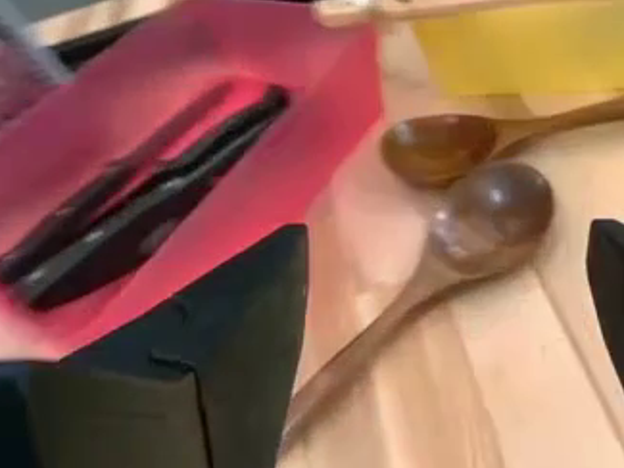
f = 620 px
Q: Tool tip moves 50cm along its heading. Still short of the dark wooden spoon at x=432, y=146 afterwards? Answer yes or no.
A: no
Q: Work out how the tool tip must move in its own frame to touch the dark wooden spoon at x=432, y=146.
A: 0.7cm right, 6.8cm down, 23.9cm forward
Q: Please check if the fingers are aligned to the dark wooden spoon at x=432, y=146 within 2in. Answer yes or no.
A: no
